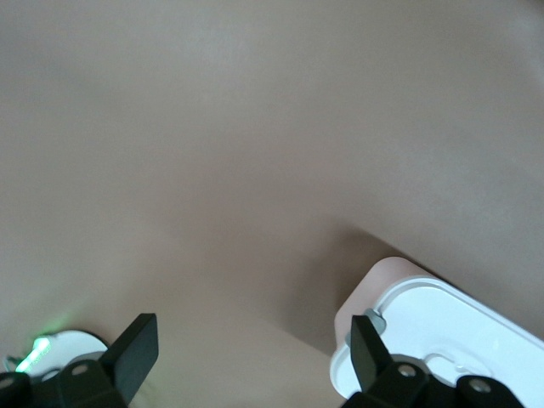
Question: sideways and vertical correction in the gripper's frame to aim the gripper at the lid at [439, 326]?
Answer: Right: 24.2 cm, down: 13.2 cm

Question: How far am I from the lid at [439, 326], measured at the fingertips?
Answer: About 39.9 cm

